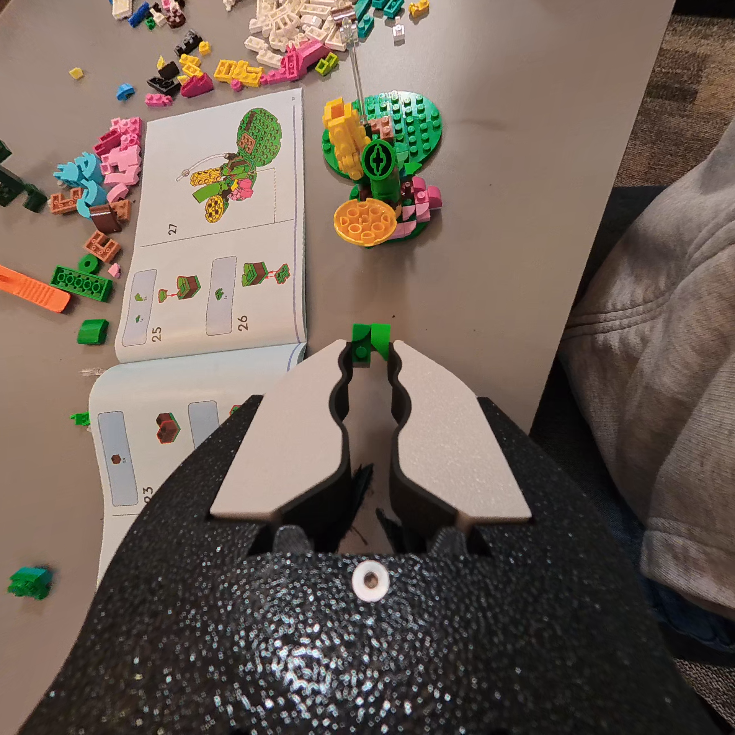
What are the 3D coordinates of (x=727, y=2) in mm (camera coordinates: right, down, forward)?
(256, -259, 219)

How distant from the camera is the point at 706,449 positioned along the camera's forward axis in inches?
4.88

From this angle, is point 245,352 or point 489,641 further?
point 245,352

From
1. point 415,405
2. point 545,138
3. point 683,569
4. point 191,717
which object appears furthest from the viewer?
point 545,138

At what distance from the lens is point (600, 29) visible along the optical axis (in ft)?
0.656

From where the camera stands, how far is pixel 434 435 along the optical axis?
0.081m

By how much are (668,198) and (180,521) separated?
312mm

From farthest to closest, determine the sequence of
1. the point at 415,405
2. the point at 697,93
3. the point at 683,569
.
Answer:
the point at 697,93
the point at 683,569
the point at 415,405

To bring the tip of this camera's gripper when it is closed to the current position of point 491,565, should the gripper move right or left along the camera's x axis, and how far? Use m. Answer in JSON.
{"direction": "right", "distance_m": 0.020}

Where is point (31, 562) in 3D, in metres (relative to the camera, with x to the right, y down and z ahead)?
(-0.197, 0.114, 0.181)

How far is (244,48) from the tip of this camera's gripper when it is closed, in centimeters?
28.4

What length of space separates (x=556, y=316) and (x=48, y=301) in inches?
12.91

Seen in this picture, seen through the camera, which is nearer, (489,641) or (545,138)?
(489,641)

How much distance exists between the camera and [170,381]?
174 millimetres

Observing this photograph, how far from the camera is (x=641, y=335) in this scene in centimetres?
18.8

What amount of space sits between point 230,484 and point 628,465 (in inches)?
9.23

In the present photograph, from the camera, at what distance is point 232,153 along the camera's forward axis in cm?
22.4

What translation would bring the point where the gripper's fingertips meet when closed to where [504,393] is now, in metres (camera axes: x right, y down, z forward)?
(0.071, 0.023, 0.018)

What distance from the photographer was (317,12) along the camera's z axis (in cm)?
23.5

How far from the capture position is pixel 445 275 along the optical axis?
181mm

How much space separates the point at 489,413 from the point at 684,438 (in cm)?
11.8

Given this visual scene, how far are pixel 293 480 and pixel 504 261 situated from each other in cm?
16.8

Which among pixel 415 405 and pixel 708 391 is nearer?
pixel 415 405

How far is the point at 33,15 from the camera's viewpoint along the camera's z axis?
0.300 m

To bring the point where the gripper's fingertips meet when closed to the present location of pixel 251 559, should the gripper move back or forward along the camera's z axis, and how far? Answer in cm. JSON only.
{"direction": "back", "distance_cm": 9.1}

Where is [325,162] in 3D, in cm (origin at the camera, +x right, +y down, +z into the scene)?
(-2.8, -14.0, 21.2)

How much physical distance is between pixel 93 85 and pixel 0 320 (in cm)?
21.3
